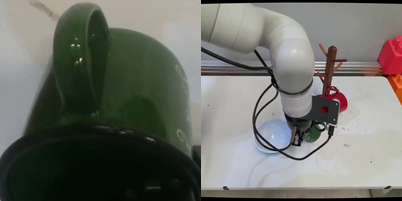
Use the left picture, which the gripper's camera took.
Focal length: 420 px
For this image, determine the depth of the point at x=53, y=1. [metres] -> 0.284
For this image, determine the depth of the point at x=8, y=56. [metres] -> 0.300
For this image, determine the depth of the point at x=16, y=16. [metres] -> 0.291
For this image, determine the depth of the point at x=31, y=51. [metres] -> 0.295
